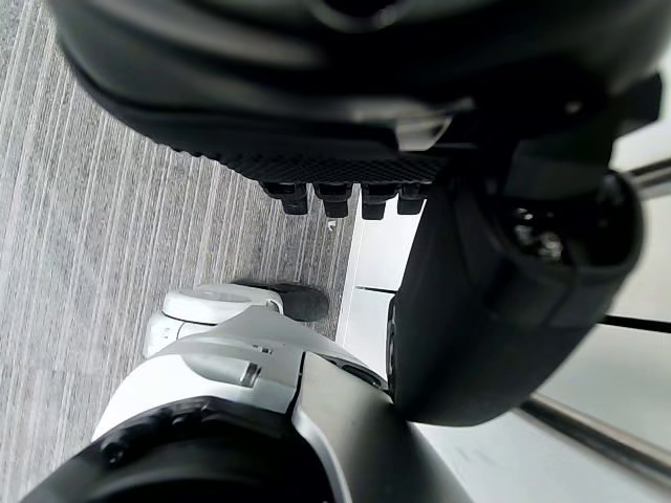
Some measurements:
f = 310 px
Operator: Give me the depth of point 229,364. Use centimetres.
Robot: Roughly 8.2 cm from the viewpoint.
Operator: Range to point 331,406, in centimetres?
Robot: It's about 7.8 cm away.
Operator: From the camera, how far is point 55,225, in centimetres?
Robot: It's 54.0 cm away.
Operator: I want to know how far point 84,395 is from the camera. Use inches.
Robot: Roughly 21.8 in from the viewpoint.
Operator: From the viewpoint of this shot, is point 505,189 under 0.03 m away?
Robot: No
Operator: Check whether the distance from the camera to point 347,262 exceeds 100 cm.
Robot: No
